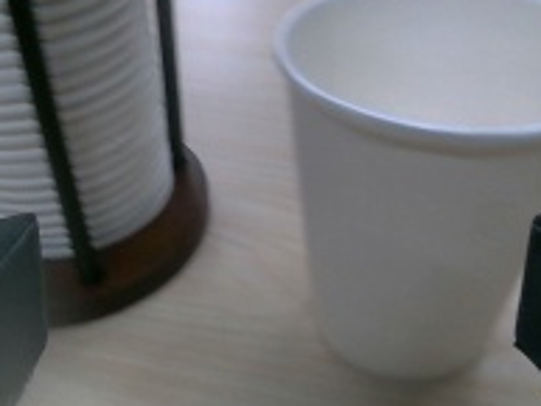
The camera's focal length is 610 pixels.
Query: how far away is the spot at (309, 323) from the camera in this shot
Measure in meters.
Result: 0.191 meters
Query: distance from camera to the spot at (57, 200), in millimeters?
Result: 184 millimeters
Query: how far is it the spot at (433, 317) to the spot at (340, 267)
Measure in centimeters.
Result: 2.6 centimeters
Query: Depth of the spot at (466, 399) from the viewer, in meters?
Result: 0.168 meters
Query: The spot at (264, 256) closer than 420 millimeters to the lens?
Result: Yes
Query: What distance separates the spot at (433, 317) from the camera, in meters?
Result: 0.153 meters
